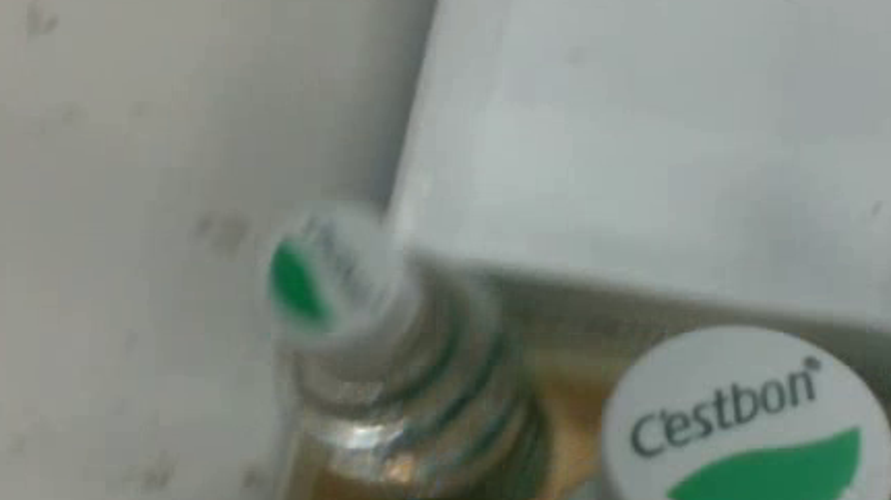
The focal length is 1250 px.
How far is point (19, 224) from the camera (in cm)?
47.4
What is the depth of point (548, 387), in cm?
41.3
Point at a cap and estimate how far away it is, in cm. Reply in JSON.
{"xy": [342, 288], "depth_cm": 24.2}
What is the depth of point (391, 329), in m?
0.246
